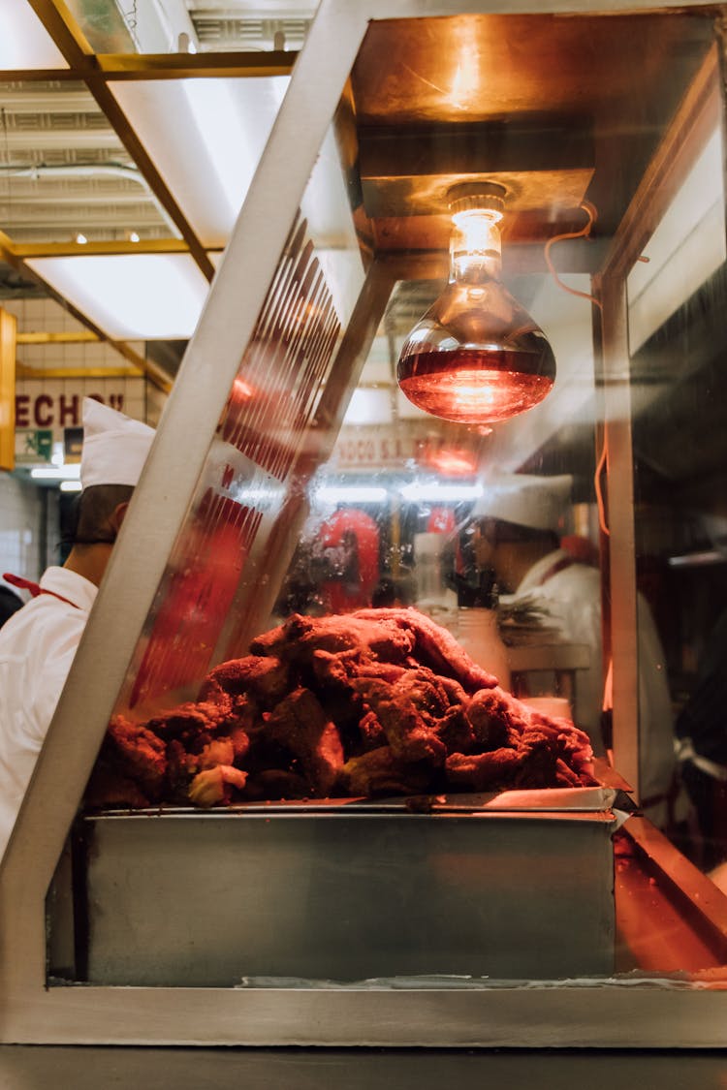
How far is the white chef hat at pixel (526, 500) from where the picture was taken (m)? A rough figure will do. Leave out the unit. 2.8
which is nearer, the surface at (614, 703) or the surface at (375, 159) surface at (375, 159)
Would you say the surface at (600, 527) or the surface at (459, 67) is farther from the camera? surface at (600, 527)
